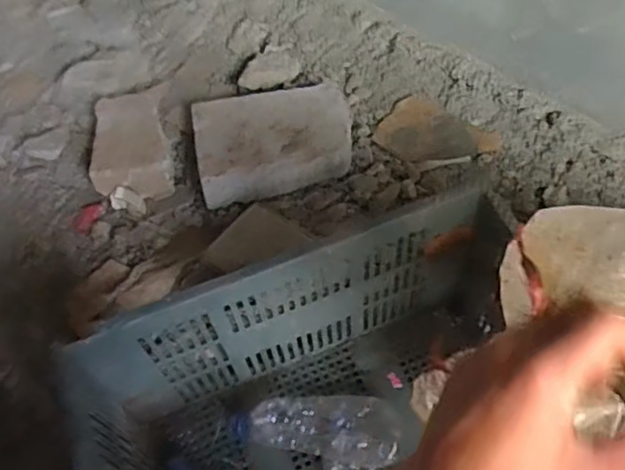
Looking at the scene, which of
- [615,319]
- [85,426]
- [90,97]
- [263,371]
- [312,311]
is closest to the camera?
[615,319]

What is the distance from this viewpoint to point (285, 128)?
3.375 feet

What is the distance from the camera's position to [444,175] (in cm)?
107.7

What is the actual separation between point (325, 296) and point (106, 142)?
0.484 m

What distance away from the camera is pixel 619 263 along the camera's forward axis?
38.1 centimetres

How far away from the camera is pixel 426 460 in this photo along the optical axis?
0.301 metres

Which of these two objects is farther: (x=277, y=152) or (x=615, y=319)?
(x=277, y=152)

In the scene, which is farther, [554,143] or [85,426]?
[554,143]

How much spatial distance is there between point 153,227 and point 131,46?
1.488 ft

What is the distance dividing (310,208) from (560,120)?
0.441m

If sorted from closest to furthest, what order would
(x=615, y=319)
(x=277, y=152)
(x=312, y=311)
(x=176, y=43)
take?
(x=615, y=319), (x=312, y=311), (x=277, y=152), (x=176, y=43)

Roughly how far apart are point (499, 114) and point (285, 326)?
1.917 ft

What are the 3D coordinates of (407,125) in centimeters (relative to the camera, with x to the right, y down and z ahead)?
(17.2, -19.9, 113.2)

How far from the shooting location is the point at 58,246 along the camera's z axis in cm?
96.7

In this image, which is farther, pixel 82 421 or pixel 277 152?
pixel 277 152

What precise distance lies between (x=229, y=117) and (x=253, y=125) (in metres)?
0.050

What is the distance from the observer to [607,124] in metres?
1.011

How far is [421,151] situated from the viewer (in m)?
1.103

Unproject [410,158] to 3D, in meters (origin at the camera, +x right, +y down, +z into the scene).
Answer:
(0.171, -0.133, 1.094)

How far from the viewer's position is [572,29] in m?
0.940

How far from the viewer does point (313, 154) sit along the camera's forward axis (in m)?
1.020

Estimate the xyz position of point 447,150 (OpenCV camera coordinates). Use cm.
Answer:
(23.6, -14.8, 109.8)

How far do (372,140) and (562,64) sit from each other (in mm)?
330
